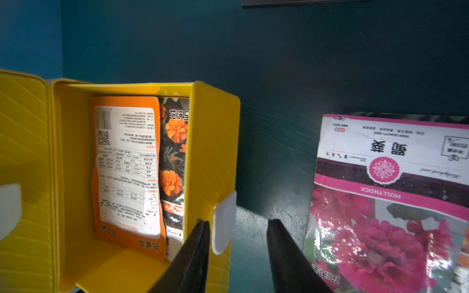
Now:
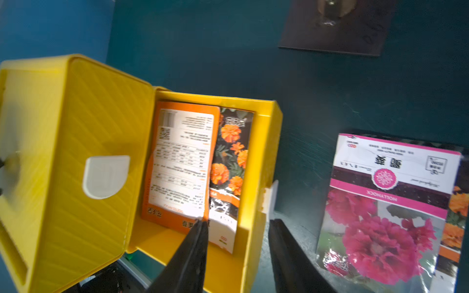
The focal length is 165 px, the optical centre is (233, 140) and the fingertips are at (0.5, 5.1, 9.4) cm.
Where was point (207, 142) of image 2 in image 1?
[151, 145]
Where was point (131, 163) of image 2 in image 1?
[25, 192]
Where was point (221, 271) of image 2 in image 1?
out of view
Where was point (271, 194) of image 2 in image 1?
[225, 212]
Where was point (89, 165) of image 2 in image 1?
out of view
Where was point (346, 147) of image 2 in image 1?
[333, 131]
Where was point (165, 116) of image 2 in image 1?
[101, 116]
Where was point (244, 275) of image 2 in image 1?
out of view
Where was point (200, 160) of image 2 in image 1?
[146, 168]
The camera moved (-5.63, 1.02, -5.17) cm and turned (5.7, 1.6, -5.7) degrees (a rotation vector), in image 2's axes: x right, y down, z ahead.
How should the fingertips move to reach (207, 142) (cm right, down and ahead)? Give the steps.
Same point in image 1: (151, 145)
Lens distortion: small
Without the rotation = (151, 145) rotated by (-5.7, -1.6, 5.7) degrees = (144, 153)
Shift in x = 144 − 207 = -63 px
Pixels from centre = 144 − 233 = -89 px
Depth = (focal length × move right − pixels from centre × move ahead) ÷ shift = (165 × (-5.63) − (-89) × (-5.17)) ÷ (-63) = (-928.95 − 460.13) ÷ (-63) = -1389.08 ÷ (-63) = 22.0 cm
Right of the camera = (x − centre x) × depth ÷ focal length = (207 − 233) × 22.0 ÷ 165 = -3.5 cm
Down from the camera = (y − centre y) × depth ÷ focal length = (142 − 140) × 22.0 ÷ 165 = 0.3 cm
From the fingertips = (right, down, depth) − fingertips = (-3.5, 0.3, 22.0) − (0.5, 5.1, 9.4) = (-4.0, -4.8, 12.6) cm
Is that point where the fingertips would close? no
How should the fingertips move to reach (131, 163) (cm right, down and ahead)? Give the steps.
Same point in image 1: (25, 192)
Lens distortion: small
Without the rotation = (25, 192) rotated by (-5.7, -1.6, 5.7) degrees = (0, 190)
Shift in x = 0 − 131 = -131 px
Pixels from centre = 0 − 233 = -233 px
Depth = (focal length × move right − pixels from centre × move ahead) ÷ shift = (165 × (-5.63) − (-233) × (-5.17)) ÷ (-131) = (-928.95 − 1204.61) ÷ (-131) = -2133.56 ÷ (-131) = 16.3 cm
Right of the camera = (x − centre x) × depth ÷ focal length = (131 − 233) × 16.3 ÷ 165 = -10.1 cm
Down from the camera = (y − centre y) × depth ÷ focal length = (163 − 140) × 16.3 ÷ 165 = 2.3 cm
From the fingertips = (right, down, depth) − fingertips = (-10.1, 2.3, 16.3) − (0.5, 5.1, 9.4) = (-10.6, -2.8, 6.9) cm
Is that point where the fingertips would close? no
